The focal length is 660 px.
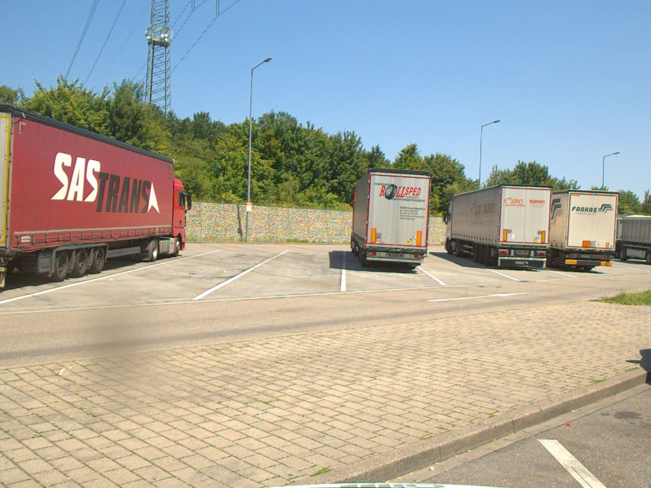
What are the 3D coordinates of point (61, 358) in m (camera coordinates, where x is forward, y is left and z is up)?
(7.82, 3.07, -1.27)

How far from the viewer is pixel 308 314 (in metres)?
12.9

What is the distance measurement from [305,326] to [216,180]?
40518 millimetres

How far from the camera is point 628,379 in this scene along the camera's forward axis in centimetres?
690

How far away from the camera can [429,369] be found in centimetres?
715

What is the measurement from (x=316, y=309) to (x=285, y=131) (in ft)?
150

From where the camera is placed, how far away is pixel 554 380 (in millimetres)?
6774

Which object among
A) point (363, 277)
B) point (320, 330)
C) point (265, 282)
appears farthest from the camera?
point (363, 277)

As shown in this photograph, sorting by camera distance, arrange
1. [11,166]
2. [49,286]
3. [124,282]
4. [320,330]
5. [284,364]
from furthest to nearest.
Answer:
[124,282] > [49,286] > [11,166] > [320,330] > [284,364]

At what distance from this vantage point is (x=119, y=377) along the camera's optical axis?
6.45 metres

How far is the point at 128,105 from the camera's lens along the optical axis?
151ft

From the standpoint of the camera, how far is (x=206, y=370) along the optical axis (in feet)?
22.3

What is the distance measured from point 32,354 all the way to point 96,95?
39.4 m

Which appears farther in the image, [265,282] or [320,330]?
[265,282]

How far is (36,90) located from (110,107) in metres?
4.54

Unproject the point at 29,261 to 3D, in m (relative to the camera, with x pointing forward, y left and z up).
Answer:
(16.65, 7.33, -0.40)

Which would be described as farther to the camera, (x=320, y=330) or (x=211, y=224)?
(x=211, y=224)

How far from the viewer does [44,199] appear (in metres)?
16.6

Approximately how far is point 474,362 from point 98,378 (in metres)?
4.08

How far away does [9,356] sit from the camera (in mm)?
7987

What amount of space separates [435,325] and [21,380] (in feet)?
20.3

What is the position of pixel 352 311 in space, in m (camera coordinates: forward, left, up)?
(13.41, -0.55, -1.31)

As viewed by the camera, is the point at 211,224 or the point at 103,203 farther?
the point at 211,224
